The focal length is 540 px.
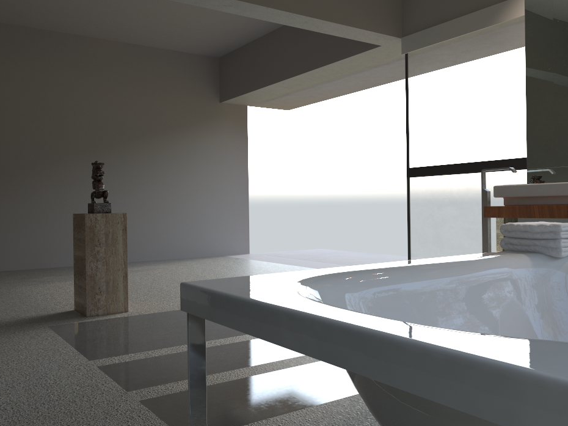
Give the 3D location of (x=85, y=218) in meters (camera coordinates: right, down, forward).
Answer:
(-1.34, 0.04, 3.63)

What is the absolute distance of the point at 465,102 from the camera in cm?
714

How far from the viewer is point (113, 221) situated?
3741 millimetres

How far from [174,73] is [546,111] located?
17.3ft

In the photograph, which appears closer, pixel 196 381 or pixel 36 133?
pixel 196 381

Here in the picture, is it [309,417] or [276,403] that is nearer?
[309,417]

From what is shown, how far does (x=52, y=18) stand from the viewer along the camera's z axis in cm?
634

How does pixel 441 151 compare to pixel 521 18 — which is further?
pixel 521 18

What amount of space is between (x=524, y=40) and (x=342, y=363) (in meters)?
9.91

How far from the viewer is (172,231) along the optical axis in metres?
7.74

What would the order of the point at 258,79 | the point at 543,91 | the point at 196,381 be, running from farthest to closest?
the point at 258,79, the point at 543,91, the point at 196,381

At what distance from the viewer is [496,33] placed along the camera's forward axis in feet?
32.0

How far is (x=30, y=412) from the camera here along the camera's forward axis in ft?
6.32

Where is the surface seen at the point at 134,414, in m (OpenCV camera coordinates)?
(-0.53, 0.71, 1.91)

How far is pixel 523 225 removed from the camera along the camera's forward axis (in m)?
2.45

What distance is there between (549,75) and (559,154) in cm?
59

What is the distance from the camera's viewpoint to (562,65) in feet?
12.8

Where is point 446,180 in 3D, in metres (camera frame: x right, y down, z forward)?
(2.22, -0.44, 7.47)

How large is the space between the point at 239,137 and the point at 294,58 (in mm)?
2080

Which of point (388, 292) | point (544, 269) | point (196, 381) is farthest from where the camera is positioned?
point (544, 269)

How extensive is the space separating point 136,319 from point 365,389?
2.52m

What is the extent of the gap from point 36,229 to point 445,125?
18.1 feet

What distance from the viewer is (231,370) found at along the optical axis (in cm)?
241
